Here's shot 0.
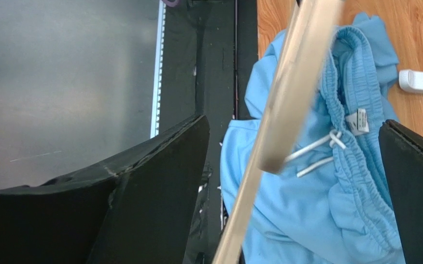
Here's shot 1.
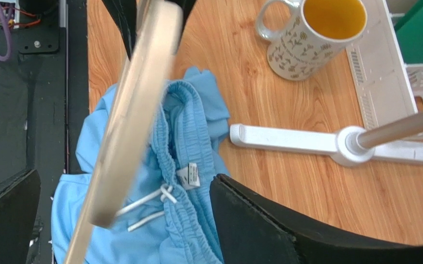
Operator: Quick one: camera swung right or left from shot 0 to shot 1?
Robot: right
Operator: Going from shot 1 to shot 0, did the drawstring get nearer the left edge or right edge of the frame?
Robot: right edge
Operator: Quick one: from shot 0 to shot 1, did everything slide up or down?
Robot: down
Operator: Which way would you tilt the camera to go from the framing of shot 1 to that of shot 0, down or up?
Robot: down
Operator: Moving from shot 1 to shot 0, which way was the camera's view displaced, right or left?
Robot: left
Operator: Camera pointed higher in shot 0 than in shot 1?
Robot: no
